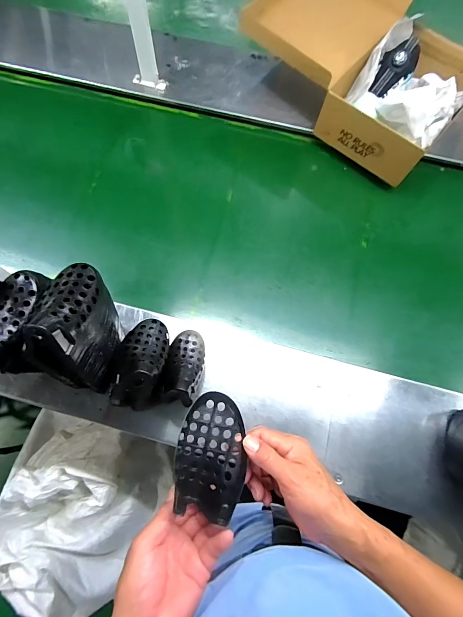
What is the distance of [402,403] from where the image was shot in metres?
0.632

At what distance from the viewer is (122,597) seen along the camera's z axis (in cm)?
28.6

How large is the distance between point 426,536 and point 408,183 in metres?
1.106

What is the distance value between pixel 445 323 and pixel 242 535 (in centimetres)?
62.0

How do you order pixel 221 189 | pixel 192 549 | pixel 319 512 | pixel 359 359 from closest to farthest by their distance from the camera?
pixel 319 512 < pixel 192 549 < pixel 359 359 < pixel 221 189

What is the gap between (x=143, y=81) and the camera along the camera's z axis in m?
0.836

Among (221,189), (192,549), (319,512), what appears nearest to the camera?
(319,512)

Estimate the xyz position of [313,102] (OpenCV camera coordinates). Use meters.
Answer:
(0.216, -0.548, 0.848)

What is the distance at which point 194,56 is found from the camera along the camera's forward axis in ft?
2.844

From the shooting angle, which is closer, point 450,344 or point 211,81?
point 450,344

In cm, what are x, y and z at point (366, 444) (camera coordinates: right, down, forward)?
(25.1, 25.3, 60.6)

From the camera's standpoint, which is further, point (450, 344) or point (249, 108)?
point (249, 108)

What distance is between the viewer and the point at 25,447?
0.972m

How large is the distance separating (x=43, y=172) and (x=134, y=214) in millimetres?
269

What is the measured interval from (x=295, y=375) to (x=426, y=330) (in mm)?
335

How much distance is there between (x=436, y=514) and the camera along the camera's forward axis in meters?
0.585

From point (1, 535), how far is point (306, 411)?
0.938m

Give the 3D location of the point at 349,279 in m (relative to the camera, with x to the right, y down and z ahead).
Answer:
(0.267, -0.069, 0.734)

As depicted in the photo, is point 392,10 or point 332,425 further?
point 392,10

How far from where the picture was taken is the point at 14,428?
4.231ft

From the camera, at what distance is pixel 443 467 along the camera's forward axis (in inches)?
23.58

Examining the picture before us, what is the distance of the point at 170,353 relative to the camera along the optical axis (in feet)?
1.806

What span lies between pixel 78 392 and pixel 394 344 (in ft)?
2.226
